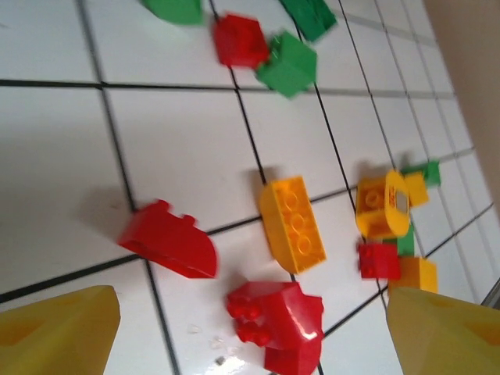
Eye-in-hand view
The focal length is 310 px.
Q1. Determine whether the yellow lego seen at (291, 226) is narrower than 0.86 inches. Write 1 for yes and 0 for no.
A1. 0

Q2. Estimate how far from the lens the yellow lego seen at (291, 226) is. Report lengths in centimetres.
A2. 21.3 centimetres

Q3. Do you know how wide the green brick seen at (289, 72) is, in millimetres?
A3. 41 millimetres

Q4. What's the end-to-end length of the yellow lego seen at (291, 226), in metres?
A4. 0.063 metres

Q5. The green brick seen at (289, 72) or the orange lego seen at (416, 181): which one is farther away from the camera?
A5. The orange lego

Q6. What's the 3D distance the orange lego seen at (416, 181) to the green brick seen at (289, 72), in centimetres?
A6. 17.7 centimetres

